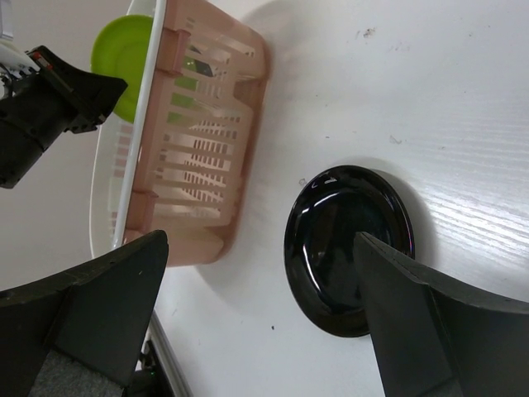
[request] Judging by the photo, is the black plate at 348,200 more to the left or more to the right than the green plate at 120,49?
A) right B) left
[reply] A)
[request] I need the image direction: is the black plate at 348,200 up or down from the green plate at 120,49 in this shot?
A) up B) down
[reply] B)
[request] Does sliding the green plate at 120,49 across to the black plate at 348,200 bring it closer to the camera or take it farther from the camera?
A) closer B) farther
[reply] A)
